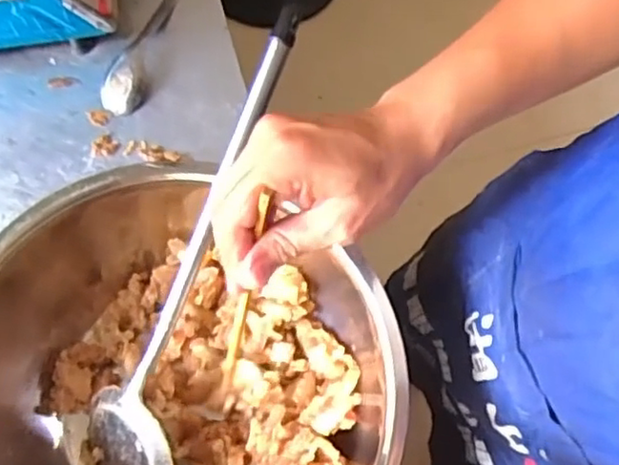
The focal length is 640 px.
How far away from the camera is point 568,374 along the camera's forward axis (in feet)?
1.214

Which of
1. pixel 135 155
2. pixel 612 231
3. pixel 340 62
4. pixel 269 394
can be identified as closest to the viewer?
pixel 612 231

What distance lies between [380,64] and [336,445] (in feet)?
5.147

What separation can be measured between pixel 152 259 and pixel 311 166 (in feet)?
1.023

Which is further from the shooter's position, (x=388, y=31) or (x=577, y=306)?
(x=388, y=31)

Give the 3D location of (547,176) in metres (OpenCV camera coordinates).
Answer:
(0.162, -0.038, 0.436)

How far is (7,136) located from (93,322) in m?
0.214

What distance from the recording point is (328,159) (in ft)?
1.119

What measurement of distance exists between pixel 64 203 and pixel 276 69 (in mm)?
189

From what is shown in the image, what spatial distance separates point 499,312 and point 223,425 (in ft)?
0.795

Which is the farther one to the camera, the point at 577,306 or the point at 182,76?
the point at 182,76

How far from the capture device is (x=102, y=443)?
512 millimetres

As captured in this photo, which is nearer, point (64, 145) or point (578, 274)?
point (578, 274)

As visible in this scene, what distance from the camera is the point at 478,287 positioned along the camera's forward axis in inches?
19.73

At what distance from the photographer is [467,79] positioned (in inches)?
14.89

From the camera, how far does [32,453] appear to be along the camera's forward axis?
0.558 metres

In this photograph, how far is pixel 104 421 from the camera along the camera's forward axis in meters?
0.503

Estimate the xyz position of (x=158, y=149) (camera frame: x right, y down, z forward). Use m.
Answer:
(-0.149, -0.082, 0.636)

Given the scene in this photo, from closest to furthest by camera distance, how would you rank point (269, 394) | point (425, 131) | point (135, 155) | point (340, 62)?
point (425, 131), point (269, 394), point (135, 155), point (340, 62)

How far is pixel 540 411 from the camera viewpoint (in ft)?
1.359

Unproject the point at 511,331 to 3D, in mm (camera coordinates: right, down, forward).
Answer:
(135, 66, 430)

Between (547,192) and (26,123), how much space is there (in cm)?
50.6

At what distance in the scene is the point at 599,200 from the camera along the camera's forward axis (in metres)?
0.350
